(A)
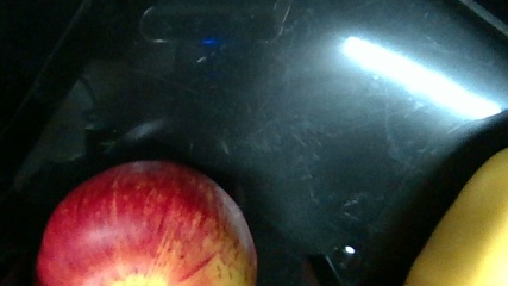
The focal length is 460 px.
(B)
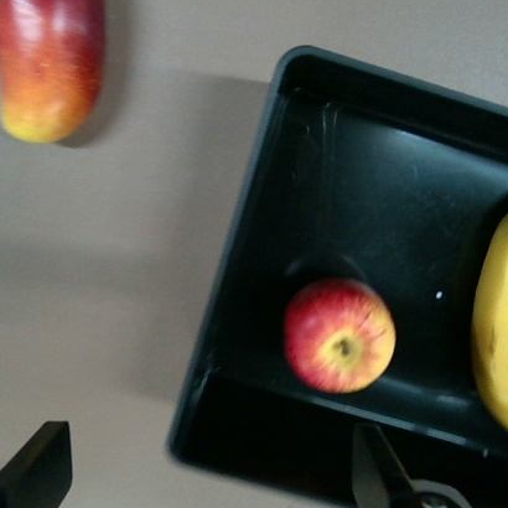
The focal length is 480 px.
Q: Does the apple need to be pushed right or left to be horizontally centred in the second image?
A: left
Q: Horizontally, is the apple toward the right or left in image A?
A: left
